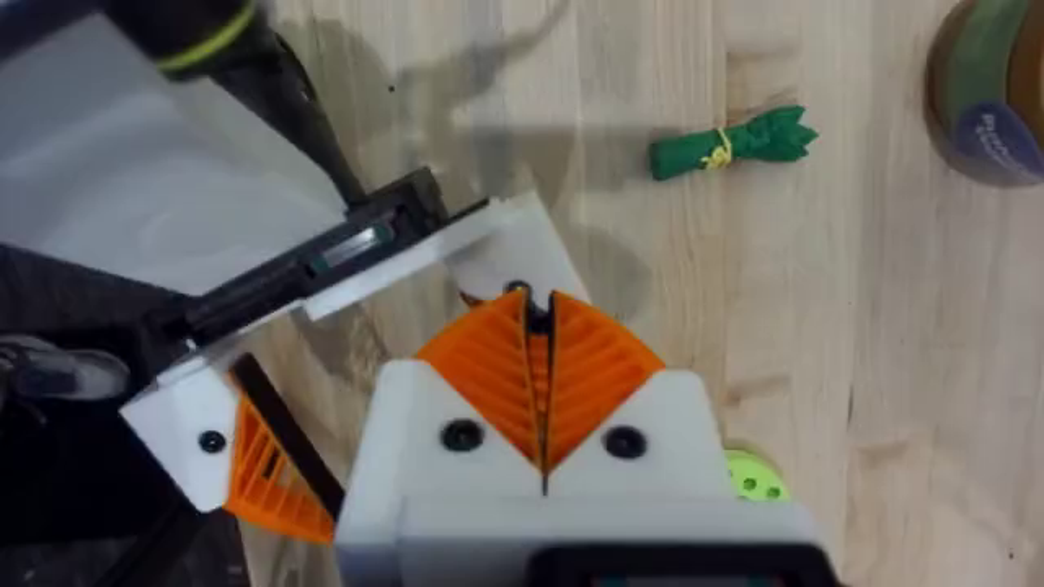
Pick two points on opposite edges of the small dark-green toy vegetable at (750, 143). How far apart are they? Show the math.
Real span ~ 9.8 cm
Edge pixels: (650, 170), (811, 127)
Apparent span = sqrt((811 - 650)**2 + (170 - 127)**2) = 167 px
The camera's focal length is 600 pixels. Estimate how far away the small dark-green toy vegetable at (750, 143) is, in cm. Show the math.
Depth = focal length * real span / apparent span = 600 * 9.8 / 167 = 35.2 cm
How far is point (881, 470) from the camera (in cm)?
44.3
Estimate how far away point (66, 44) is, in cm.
9.6
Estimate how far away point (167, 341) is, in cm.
20.5
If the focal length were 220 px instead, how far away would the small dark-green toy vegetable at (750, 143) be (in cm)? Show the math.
Depth = focal length * real span / apparent span = 220 * 9.8 / 167 = 12.9 cm
